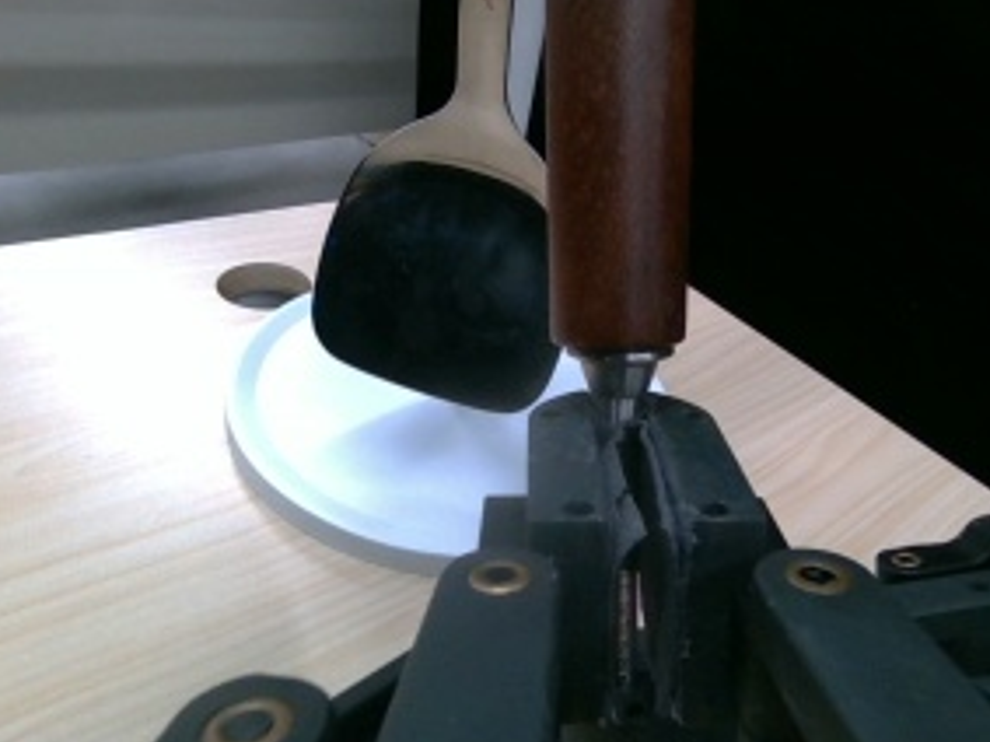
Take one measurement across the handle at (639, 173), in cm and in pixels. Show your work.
Actual span ≈ 1.8 cm
Edge pixels: (550, 173), (690, 173)
Span in the image = 690 − 550 = 140 px
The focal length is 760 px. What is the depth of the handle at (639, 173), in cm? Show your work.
Distance from the camera = focal length × actual span ÷ span in the image = 760 × 1.8 ÷ 140 = 9.8 cm
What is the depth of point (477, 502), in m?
0.302
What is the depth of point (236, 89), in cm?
143.3
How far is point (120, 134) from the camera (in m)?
1.339
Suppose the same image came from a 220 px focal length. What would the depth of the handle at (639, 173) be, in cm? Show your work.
Distance from the camera = focal length × actual span ÷ span in the image = 220 × 1.8 ÷ 140 = 2.8 cm
